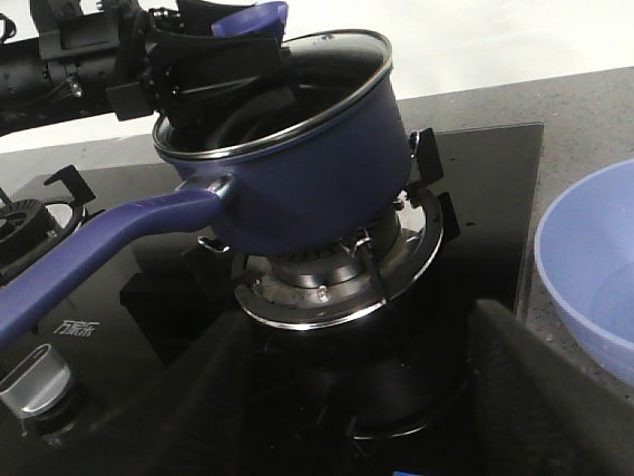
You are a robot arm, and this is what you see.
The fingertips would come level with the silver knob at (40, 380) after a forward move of 23.1 cm.
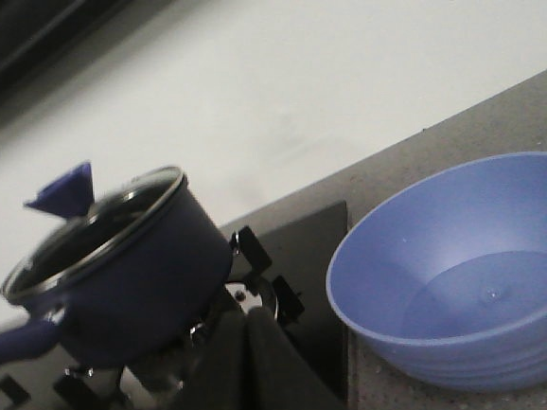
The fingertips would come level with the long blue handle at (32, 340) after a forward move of 14.5 cm.
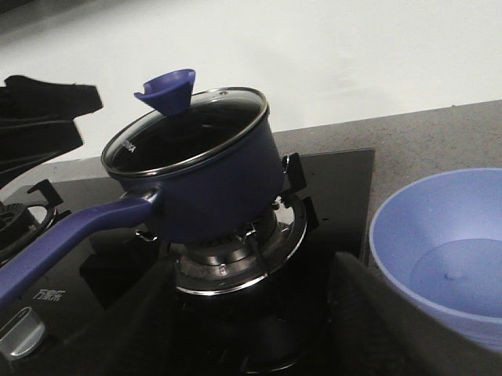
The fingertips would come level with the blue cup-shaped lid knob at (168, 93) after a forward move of 26.7 cm.
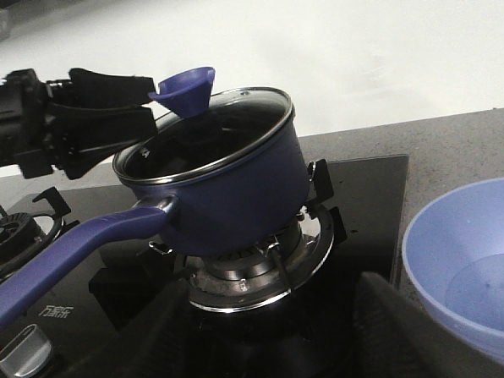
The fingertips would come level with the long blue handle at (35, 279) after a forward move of 8.4 cm.
